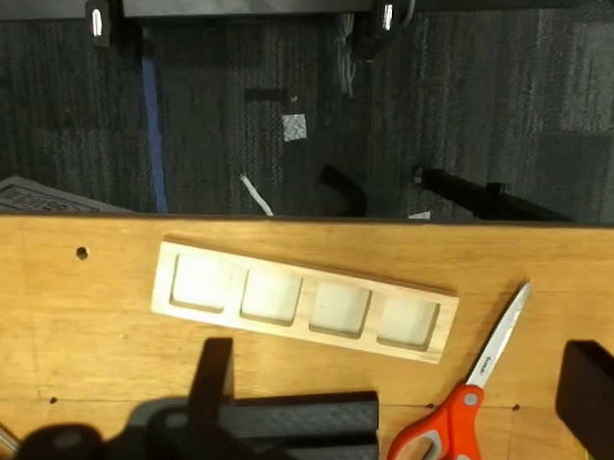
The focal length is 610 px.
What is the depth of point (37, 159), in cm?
131.9
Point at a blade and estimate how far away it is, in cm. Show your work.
Location: (502, 332)
Edges: (474, 385), (528, 281)
Size in the image = sqrt((528 - 474)**2 + (385 - 281)**2) = 117 px
Real size ~ 8.8 cm
Depth = focal length * real size / size in the image = 610 * 8.8 / 117 = 45.9 cm
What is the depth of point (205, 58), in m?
1.267
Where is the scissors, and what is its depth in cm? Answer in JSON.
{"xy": [446, 427], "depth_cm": 47.4}
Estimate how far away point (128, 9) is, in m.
0.520
